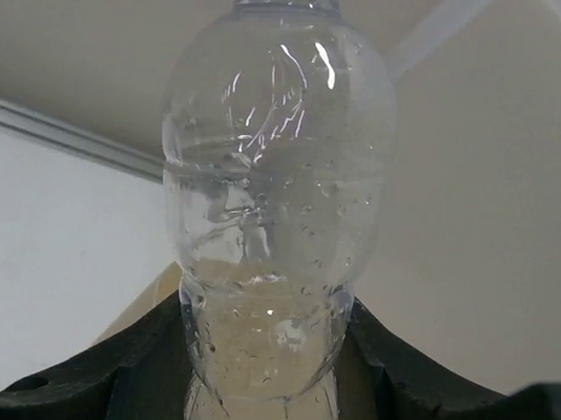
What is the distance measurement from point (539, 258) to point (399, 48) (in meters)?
0.378

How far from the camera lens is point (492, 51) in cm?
60.5

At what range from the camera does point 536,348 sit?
47.1 cm

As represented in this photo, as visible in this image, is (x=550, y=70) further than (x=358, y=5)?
No

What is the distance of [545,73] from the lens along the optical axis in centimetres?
54.1

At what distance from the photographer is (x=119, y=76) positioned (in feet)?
2.239

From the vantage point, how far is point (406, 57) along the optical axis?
0.715 m

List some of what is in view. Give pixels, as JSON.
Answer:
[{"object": "bottle", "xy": [272, 192]}]

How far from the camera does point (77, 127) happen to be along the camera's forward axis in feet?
2.427

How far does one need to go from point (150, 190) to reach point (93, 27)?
0.245 metres

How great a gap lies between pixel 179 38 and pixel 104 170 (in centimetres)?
22.3

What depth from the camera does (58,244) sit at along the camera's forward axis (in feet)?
1.967

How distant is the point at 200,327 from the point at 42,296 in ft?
1.650

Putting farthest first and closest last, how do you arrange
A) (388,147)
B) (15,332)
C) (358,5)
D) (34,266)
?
(388,147), (358,5), (34,266), (15,332)

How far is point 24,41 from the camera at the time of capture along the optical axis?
616mm

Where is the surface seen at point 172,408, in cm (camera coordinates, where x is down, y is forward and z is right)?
(4.7, 11.0, -2.6)

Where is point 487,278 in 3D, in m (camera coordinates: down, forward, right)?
(0.078, 0.531, 0.235)

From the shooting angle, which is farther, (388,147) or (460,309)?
(388,147)
